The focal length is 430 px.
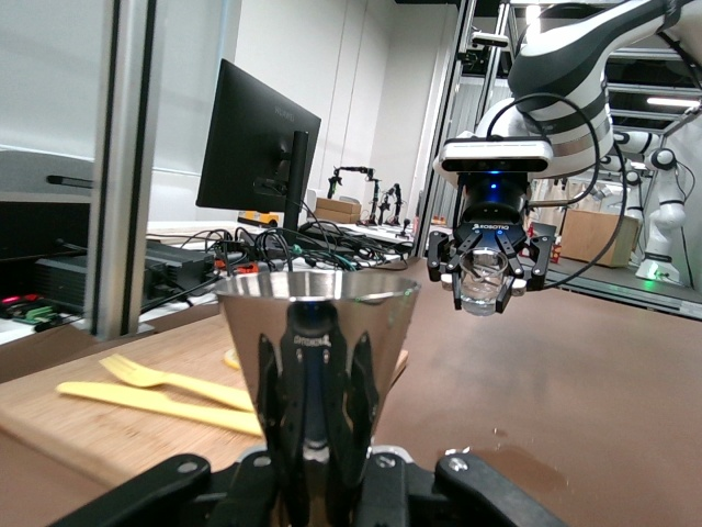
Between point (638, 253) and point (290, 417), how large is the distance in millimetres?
3072

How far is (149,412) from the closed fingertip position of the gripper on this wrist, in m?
0.204

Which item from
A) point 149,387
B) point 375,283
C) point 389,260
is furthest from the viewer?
point 389,260

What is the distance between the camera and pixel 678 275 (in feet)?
7.338

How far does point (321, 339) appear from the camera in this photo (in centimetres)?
8.2

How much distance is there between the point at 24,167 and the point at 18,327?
176.2 centimetres

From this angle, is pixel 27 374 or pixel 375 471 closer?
pixel 375 471

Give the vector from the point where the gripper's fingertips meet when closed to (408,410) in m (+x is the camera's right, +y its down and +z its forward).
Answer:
(0.063, 0.076, 0.251)

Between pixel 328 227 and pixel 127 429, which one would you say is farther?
pixel 328 227

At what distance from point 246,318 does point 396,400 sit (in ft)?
1.224

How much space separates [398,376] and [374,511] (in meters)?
0.408

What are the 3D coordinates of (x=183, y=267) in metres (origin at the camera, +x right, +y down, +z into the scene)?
(-0.255, -0.001, 0.632)

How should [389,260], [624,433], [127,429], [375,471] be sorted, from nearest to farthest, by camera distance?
[375,471], [127,429], [624,433], [389,260]

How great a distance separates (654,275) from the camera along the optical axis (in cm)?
225.8

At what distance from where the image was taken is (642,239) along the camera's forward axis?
2451 millimetres

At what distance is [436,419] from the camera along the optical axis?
404 millimetres

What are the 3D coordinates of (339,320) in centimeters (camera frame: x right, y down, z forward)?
(-0.3, 1.0, 8.2)

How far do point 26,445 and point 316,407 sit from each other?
297 millimetres

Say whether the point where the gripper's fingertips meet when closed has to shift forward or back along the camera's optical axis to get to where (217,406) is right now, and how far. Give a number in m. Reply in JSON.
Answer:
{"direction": "forward", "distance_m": 0.160}

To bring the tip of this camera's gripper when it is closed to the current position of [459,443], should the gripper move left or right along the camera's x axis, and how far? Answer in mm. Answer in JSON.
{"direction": "right", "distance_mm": 102}

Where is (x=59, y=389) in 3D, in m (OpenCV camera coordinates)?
(-0.216, 0.088, 0.307)

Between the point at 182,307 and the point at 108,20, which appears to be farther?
the point at 182,307

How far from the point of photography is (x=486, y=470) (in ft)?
0.368

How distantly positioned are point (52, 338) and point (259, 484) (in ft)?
1.312

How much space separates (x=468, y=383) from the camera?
0.504 m

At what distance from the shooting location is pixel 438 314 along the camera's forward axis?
79.9 centimetres

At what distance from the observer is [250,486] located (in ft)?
0.341
